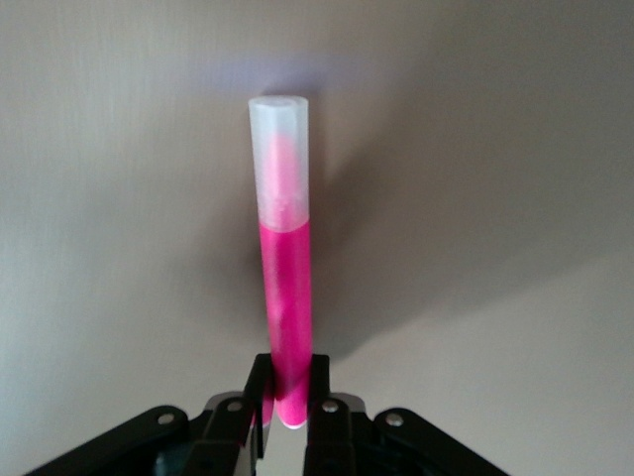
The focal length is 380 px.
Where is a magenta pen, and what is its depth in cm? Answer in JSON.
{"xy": [278, 116], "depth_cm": 10.0}
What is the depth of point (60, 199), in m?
0.125
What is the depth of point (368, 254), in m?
0.139
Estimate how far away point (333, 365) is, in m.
0.173
